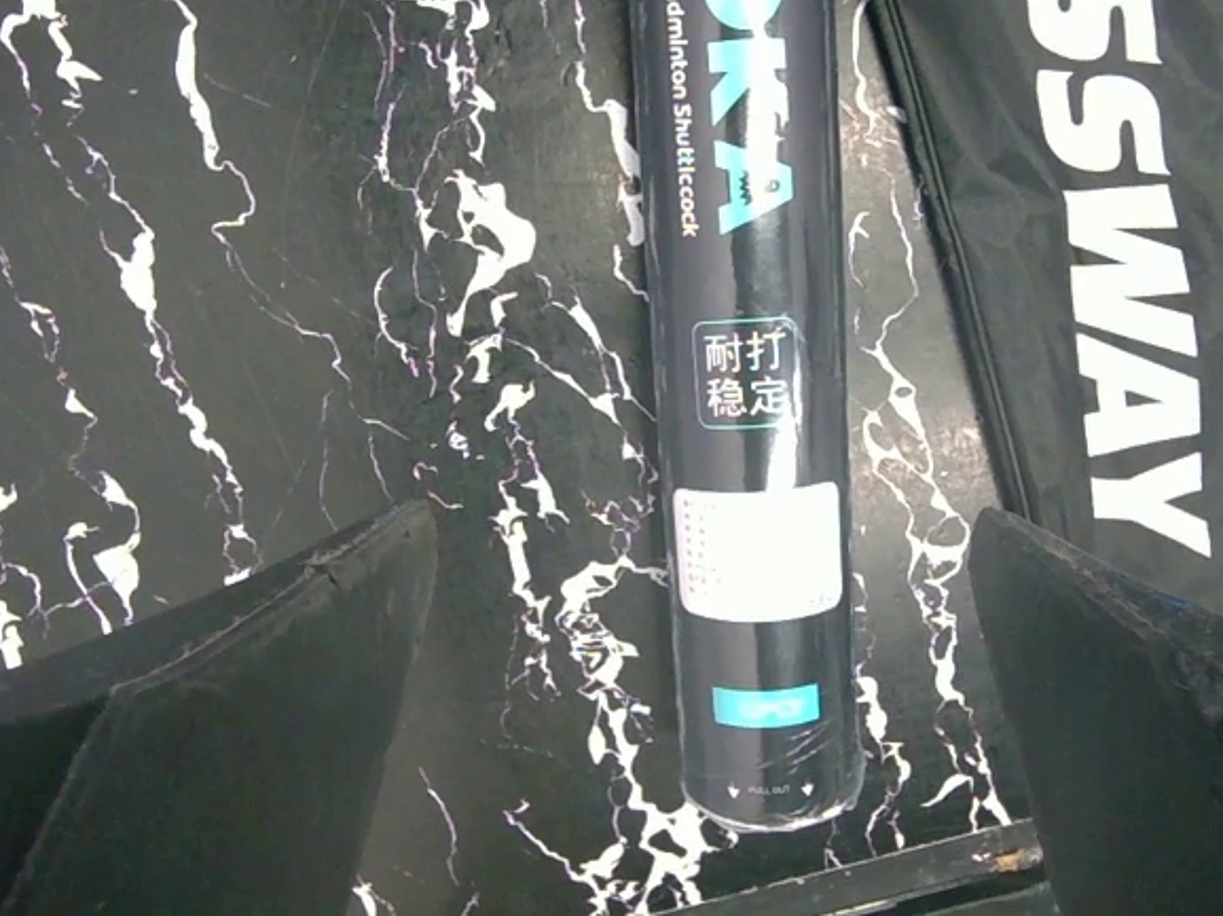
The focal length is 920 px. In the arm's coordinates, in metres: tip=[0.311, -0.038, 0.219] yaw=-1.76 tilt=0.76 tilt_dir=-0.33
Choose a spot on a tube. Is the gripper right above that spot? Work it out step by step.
Tube: pixel (733, 26)
Going straight down, the gripper lands at: (639, 396)
Error right in the picture ≈ 0.024 m
Error up in the picture ≈ 0.117 m
Picture right, in the arm's axes = (cos(yaw), sin(yaw)) = (cos(-1.76), sin(-1.76)) = (-0.188, -0.982)
Picture up, in the arm's axes = (-sin(yaw), cos(yaw)) = (0.982, -0.188)
Move = error right × picture right + error up × picture up = 0.024 × (-0.188, -0.982) + 0.117 × (0.982, -0.188) = (0.110, -0.046) m
New position = tip + move = (0.311, -0.038) + (0.110, -0.046) = (0.421, -0.084) m
Distance to move = √(0.110² + (-0.046)²) = 0.119 m
Lined up (within 0.02 m)? 0.119 ≥ 0.02, so no
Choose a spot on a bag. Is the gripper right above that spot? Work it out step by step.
Bag: pixel (1107, 28)
Going straight down, the gripper lands at: (639, 396)
Error right in the picture ≈ 0.176 m
Error up in the picture ≈ 0.139 m
Picture right, in the arm's axes = (cos(yaw), sin(yaw)) = (cos(-1.76), sin(-1.76)) = (-0.188, -0.982)
Picture up, in the arm's axes = (-sin(yaw), cos(yaw)) = (0.982, -0.188)
Move = error right × picture right + error up × picture up = 0.176 × (-0.188, -0.982) + 0.139 × (0.982, -0.188) = (0.103, -0.199) m
New position = tip + move = (0.311, -0.038) + (0.103, -0.199) = (0.414, -0.237) m
Distance to move = √(0.103² + (-0.199)²) = 0.224 m
Lined up (within 0.02 m)? 0.224 ≥ 0.02, so no
